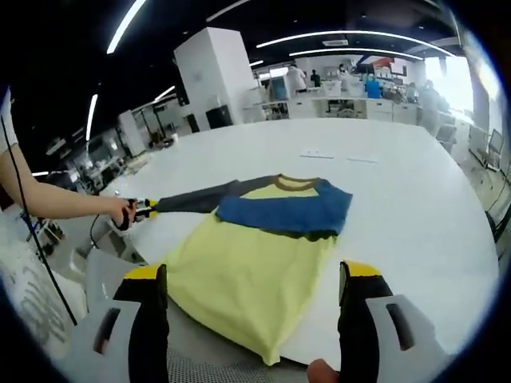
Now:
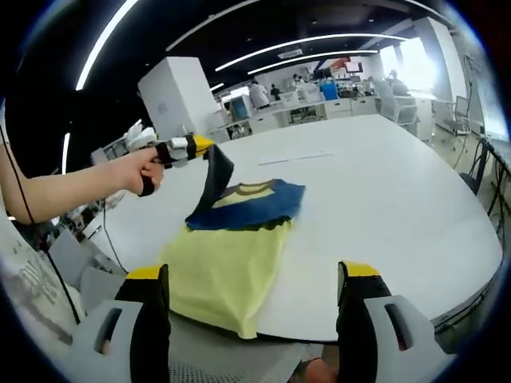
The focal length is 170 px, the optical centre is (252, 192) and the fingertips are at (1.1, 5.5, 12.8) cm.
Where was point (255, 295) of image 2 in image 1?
[289, 319]
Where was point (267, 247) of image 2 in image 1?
[307, 263]
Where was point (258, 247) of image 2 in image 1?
[296, 260]
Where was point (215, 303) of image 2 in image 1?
[241, 320]
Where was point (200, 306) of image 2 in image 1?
[223, 319]
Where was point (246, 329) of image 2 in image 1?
[273, 356]
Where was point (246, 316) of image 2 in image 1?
[276, 342]
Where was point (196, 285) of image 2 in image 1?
[218, 291]
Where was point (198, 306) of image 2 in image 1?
[220, 317]
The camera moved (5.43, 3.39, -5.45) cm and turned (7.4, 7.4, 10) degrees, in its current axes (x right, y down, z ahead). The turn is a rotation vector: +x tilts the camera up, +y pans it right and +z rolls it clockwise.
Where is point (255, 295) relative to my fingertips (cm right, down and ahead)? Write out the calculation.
In image 1: (289, 319)
Lens distortion: too large to triangulate
Estimated depth: about 21.9 cm
Right of the camera: about 0.6 cm
Down from the camera: about 15.4 cm
Offset = (right, down, depth) - fingertips = (0.6, 15.4, 21.9) - (1.1, 5.5, 12.8) = (-0.5, 9.9, 9.1) cm
Between the fingers? no
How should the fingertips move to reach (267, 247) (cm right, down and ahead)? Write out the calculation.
In image 1: (307, 263)
Lens distortion: too large to triangulate
Estimated depth: about 30.7 cm
Right of the camera: about 3.0 cm
Down from the camera: about 10.5 cm
Offset = (right, down, depth) - fingertips = (3.0, 10.5, 30.7) - (1.1, 5.5, 12.8) = (1.9, 5.0, 17.9) cm
Between the fingers? no
